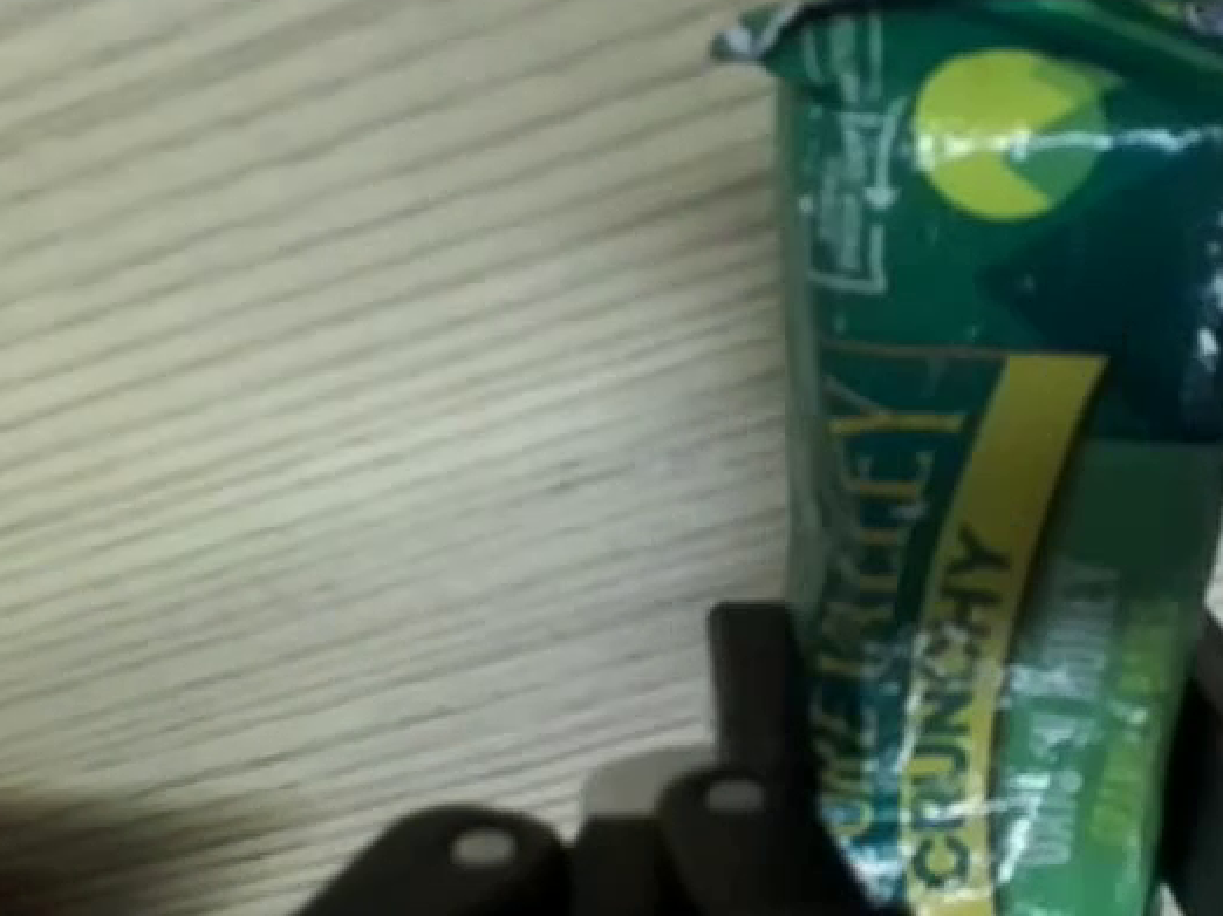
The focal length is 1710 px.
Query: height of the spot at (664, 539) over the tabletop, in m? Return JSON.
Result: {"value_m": 0.000}
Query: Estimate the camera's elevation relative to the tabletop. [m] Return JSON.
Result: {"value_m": 0.197}
